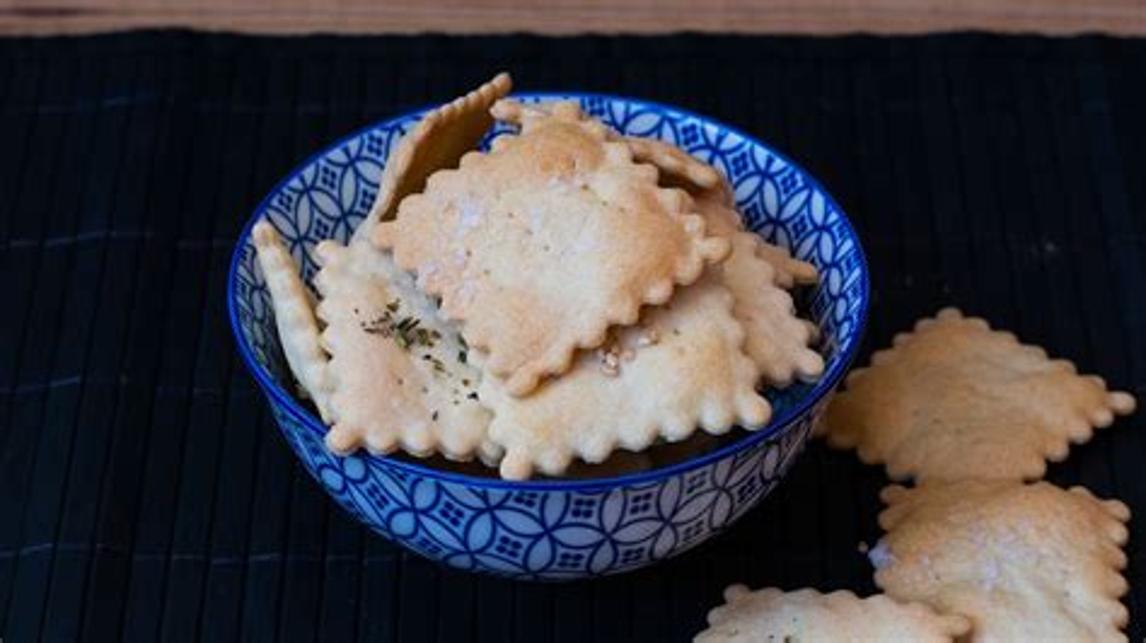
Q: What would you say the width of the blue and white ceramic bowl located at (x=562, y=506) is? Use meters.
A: The blue and white ceramic bowl located at (x=562, y=506): about 0.139 m.
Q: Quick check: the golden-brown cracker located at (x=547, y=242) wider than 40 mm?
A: Yes
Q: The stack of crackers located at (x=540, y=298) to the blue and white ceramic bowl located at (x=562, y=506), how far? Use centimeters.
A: I get 4.8 cm.
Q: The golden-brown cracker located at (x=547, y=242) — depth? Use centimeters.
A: Approximately 57.5 cm.
